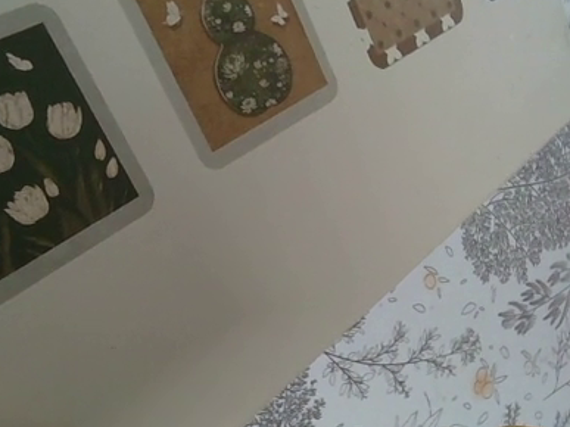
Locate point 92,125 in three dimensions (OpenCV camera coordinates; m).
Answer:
(-0.032, -0.015, 0.097)

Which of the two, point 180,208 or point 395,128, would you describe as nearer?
point 180,208

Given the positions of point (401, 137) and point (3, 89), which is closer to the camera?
point (3, 89)

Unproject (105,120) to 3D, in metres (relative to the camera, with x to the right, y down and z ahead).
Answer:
(-0.031, -0.016, 0.098)

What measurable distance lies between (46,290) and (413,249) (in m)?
0.089

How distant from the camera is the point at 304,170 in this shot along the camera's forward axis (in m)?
0.125

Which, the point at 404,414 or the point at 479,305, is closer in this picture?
the point at 404,414

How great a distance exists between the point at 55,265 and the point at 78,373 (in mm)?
18

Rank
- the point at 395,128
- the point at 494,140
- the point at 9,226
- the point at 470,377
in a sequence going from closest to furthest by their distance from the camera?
the point at 9,226
the point at 395,128
the point at 494,140
the point at 470,377

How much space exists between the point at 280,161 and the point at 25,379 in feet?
0.208

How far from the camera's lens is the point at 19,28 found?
9.1cm

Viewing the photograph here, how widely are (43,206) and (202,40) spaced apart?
44 millimetres

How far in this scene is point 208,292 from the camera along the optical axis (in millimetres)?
109

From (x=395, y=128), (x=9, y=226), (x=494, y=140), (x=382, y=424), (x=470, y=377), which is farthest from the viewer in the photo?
(x=470, y=377)

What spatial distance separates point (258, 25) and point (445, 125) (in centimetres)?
6.0

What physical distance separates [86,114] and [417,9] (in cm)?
9.2

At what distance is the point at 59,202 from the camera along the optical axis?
0.303 feet

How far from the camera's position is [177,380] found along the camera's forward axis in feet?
0.343

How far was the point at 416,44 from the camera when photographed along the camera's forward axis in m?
0.148

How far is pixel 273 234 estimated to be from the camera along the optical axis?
119 mm

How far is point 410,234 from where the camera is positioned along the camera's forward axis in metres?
0.145

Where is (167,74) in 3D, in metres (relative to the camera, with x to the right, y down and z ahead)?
(-0.022, -0.025, 0.106)

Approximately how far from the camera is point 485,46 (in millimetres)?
166
